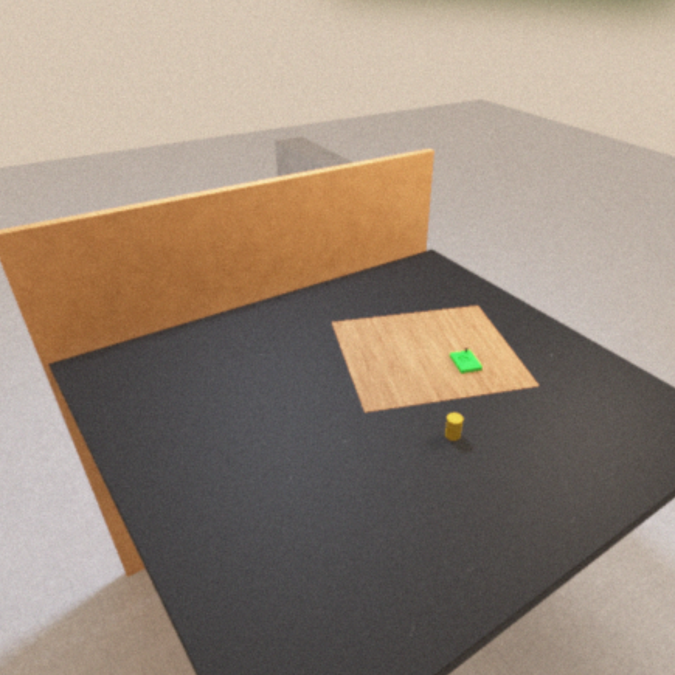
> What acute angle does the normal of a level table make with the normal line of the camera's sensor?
57 degrees
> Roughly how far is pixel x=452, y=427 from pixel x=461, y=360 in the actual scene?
24.1 centimeters
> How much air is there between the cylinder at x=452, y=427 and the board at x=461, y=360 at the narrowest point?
17.3 centimeters
